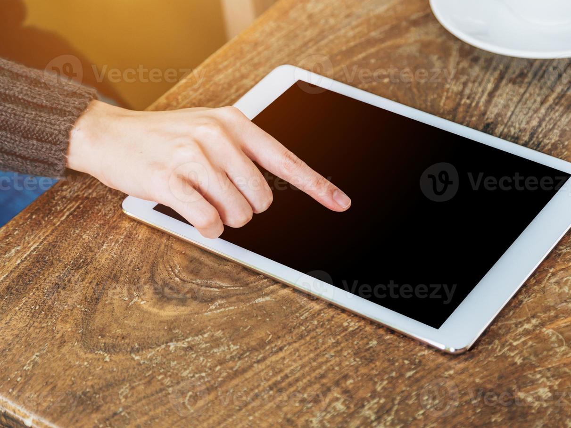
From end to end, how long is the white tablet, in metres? Measured along its longest side, the white tablet is about 0.260 meters.
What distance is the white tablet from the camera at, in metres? The depth of the white tablet is 0.577 meters.
